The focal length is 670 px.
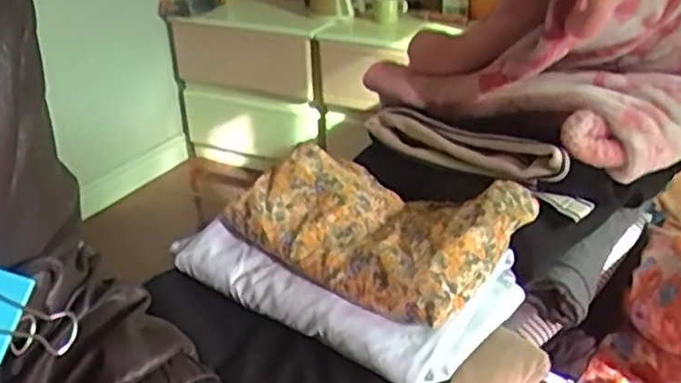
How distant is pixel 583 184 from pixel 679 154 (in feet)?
0.285

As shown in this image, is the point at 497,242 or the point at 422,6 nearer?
the point at 497,242

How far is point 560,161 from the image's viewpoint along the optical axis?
54.5 cm

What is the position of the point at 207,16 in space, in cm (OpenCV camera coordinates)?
(-43.6, -57.3, 221.7)

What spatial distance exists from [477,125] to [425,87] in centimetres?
7.7

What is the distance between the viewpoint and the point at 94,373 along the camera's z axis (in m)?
0.387

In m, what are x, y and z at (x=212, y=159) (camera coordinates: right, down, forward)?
(-0.426, -0.105, 2.241)

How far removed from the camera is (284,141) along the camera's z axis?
2031 mm

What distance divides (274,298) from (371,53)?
1.338m

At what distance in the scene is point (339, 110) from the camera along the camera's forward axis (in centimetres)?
184.2

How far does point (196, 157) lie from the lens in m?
2.296

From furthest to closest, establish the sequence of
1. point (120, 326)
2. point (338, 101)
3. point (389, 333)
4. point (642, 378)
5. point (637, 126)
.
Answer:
point (338, 101), point (642, 378), point (637, 126), point (389, 333), point (120, 326)

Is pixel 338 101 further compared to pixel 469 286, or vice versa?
pixel 338 101

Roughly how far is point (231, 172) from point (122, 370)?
1.829 metres

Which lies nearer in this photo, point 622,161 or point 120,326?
point 120,326

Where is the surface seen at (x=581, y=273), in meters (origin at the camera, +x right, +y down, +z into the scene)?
(0.217, 0.074, 0.607)

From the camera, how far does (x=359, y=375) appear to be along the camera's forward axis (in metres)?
0.491

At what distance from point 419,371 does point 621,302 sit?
0.982ft

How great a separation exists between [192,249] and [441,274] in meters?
0.234

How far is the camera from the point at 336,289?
521 millimetres

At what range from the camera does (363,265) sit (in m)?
0.513

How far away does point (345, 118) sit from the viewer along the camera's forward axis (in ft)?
5.990

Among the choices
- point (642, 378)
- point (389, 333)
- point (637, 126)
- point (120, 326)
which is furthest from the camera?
point (642, 378)
